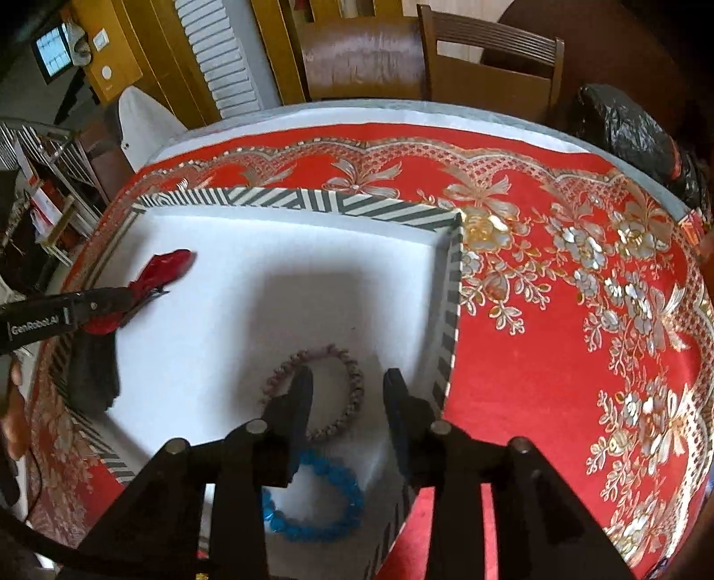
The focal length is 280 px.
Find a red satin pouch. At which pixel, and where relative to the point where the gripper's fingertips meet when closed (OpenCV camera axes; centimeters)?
(164, 272), offset (-15.0, -6.3, 6.0)

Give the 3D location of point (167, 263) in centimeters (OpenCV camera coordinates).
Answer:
(-14.7, -3.4, 19.0)

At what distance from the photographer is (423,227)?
6.66 inches

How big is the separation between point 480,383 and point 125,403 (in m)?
0.26

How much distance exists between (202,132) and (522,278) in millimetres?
528

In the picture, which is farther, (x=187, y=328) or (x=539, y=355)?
(x=187, y=328)

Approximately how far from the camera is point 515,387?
134mm

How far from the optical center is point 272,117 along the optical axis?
0.33m

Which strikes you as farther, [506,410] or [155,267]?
[155,267]

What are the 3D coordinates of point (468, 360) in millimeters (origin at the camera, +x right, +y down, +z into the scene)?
(72, 33, 147)

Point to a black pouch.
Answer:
(93, 379)

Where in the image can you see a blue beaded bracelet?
(321, 512)

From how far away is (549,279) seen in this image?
0.527 feet

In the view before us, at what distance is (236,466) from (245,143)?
376 millimetres

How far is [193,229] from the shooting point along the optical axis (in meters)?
0.23

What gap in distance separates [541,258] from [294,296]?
0.19 metres

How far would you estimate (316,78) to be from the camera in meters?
0.60

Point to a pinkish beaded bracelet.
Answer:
(352, 383)

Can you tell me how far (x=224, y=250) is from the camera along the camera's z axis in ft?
0.69

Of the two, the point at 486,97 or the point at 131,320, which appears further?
the point at 486,97

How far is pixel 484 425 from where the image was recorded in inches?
5.05
